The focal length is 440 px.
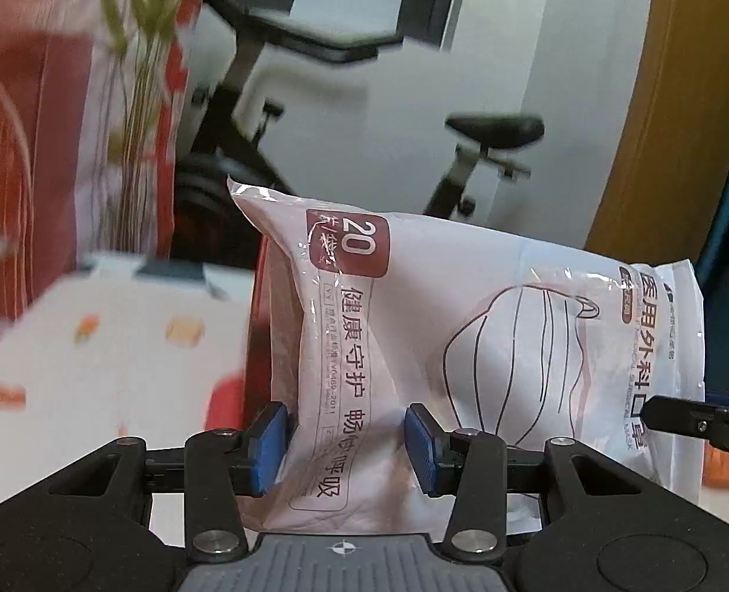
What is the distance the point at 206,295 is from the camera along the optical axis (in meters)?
0.559

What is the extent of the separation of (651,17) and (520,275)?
3.050ft

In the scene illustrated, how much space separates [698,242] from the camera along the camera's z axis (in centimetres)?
81.5

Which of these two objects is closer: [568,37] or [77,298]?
[77,298]

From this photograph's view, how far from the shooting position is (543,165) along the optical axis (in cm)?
109.9

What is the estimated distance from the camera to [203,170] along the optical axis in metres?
0.960

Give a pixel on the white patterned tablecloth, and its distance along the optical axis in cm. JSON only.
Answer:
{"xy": [89, 358], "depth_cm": 38.4}

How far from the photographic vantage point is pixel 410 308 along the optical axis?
145 millimetres

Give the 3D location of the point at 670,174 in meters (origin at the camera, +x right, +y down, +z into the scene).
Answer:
(0.647, -0.259, 0.736)

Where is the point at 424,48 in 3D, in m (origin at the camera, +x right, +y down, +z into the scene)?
(0.186, -0.742, 1.158)

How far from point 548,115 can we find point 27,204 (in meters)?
1.211

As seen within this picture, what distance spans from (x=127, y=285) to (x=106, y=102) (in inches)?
10.52

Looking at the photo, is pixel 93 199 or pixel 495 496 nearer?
pixel 495 496

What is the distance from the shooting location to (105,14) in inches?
15.78

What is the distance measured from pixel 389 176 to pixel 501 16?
2.119ft

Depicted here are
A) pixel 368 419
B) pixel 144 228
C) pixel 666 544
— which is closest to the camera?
pixel 666 544

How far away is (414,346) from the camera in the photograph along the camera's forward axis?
5.78 inches

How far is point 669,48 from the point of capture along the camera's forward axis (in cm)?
61.3
